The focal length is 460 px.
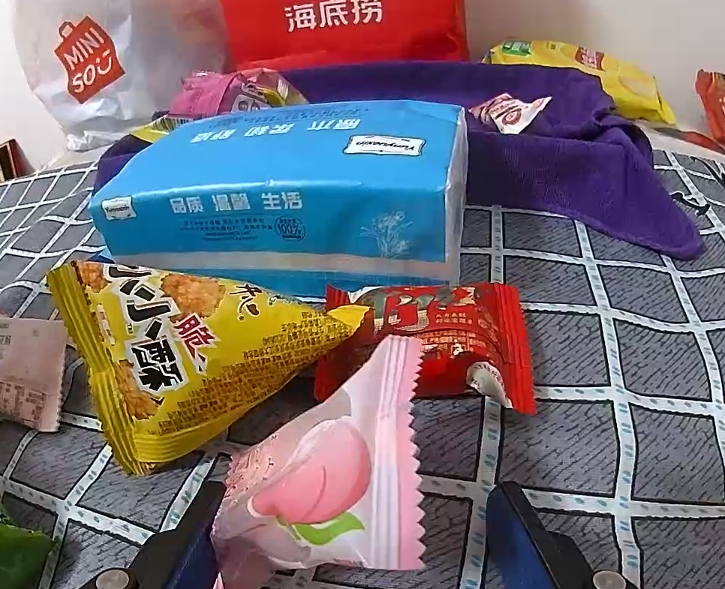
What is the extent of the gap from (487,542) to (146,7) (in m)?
0.511

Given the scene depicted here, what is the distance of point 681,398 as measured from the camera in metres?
0.127

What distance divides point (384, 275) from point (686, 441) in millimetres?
119

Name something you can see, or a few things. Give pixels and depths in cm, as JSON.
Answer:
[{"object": "yellow triangular snack bag", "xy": [179, 360], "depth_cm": 11.7}, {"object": "blue tissue pack", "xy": [292, 191], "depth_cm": 15.4}, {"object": "pink peach packet", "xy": [333, 484], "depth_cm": 8.5}, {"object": "white Miniso bag", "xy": [89, 34], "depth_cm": 37.5}, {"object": "red packet", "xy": [442, 338], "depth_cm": 12.9}, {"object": "purple towel", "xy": [570, 169], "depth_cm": 20.6}]

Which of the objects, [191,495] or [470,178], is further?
[470,178]

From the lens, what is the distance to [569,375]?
0.464 feet

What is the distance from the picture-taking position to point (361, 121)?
0.177 m

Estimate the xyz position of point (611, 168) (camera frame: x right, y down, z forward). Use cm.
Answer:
(11.9, -6.5, 19.7)

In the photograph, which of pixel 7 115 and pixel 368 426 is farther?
pixel 7 115

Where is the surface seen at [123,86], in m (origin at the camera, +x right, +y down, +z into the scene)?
(-0.251, -0.234, 0.417)

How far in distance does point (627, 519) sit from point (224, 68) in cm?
52.1

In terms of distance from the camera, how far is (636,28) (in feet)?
1.271

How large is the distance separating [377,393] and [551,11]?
0.504 metres

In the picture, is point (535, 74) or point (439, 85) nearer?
point (535, 74)

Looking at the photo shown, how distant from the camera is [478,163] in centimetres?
22.1

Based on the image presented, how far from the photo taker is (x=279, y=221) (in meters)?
0.163

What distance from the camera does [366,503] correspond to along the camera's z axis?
82mm

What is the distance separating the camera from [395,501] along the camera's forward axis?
0.081m
